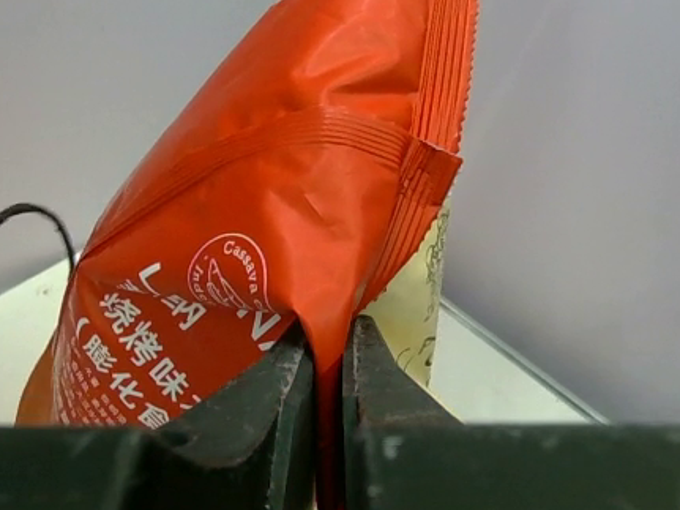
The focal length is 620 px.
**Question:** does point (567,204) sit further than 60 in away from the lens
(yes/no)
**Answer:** no

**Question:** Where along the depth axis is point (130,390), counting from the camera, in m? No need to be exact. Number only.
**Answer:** 0.15

